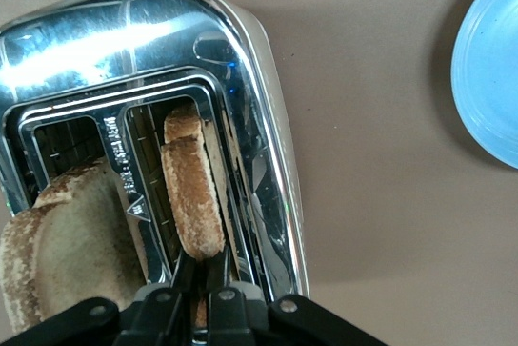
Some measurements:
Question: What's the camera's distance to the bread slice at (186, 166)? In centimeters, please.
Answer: roughly 15.2 centimeters

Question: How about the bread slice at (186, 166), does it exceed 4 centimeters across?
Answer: no

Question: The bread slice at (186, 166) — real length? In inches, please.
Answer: roughly 2.8 inches

